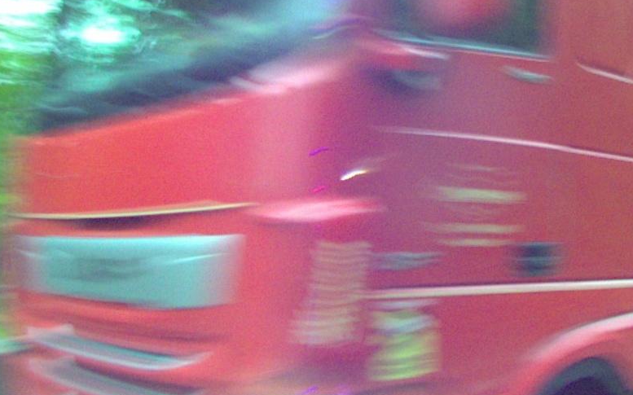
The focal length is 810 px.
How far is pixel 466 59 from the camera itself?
2741 millimetres

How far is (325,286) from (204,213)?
80cm

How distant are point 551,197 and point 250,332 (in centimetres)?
124

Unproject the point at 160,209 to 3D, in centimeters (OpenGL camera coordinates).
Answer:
(-69, -5, -361)

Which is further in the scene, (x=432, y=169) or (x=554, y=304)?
(x=554, y=304)

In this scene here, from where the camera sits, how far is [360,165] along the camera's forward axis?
106 inches

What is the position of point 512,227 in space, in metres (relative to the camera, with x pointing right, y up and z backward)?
(0.70, -0.10, -2.88)

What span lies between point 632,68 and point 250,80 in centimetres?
161

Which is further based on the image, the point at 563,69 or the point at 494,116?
the point at 563,69

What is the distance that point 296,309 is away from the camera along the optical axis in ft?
9.44

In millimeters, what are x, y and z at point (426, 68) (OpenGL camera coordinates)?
(355, 396, -2653)

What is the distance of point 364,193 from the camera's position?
2665 mm

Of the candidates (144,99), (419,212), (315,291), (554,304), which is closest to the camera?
(419,212)

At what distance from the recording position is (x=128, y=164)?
3931mm

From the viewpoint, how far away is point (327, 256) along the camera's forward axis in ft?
9.02

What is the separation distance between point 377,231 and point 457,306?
15.0 inches

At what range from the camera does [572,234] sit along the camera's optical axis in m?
3.09

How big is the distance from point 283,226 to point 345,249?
14.2 inches

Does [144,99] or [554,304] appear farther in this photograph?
[144,99]

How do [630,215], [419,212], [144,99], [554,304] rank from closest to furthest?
[419,212]
[554,304]
[630,215]
[144,99]

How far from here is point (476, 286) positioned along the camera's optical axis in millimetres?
2734

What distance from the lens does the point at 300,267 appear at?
287cm

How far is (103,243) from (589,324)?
2351mm
